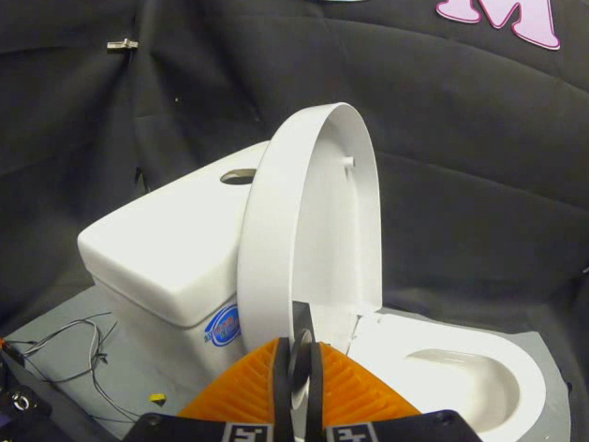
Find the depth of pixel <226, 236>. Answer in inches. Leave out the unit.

7

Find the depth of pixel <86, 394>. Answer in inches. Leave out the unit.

24

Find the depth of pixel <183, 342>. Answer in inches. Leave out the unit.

7

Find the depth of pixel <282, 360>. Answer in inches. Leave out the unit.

5

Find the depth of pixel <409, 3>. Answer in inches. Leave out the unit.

20

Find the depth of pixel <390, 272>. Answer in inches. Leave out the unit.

37

